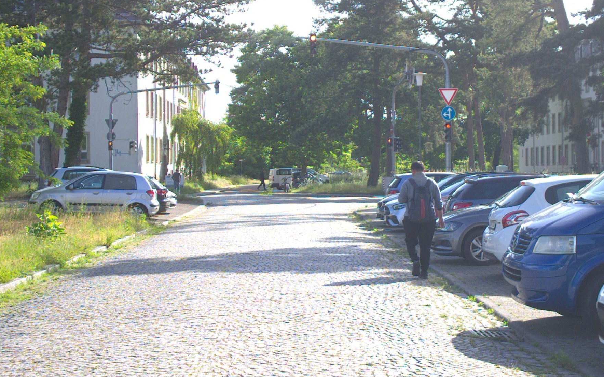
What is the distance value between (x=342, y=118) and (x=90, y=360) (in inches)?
2616

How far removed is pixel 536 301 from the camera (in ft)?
37.3

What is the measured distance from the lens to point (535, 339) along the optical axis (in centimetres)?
1147

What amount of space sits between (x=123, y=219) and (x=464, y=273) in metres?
13.5

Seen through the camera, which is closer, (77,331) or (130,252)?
(77,331)

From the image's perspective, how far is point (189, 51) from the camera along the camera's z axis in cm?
5249

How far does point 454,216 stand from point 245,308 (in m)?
7.91

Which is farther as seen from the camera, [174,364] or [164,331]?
[164,331]

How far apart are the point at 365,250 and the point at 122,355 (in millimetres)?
13413

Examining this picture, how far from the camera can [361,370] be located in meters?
9.20

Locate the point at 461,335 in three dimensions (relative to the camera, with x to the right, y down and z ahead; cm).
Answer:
(158, 145, 1160)

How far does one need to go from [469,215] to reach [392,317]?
7382mm

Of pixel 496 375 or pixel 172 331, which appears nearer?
pixel 496 375

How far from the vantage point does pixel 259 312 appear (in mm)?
12632

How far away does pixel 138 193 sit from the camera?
34.1 meters

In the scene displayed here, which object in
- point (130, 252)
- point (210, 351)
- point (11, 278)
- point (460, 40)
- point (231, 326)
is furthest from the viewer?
point (460, 40)

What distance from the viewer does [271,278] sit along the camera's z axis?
1658cm

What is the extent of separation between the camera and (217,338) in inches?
426

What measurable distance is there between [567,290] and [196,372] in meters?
3.97

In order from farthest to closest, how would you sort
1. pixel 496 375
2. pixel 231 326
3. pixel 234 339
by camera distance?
pixel 231 326
pixel 234 339
pixel 496 375

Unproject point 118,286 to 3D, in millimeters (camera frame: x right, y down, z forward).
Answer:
(-2484, 1314, 15851)

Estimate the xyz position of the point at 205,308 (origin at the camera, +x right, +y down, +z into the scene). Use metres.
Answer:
(-1.07, 1.31, 12.92)

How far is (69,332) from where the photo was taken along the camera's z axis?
11486 millimetres
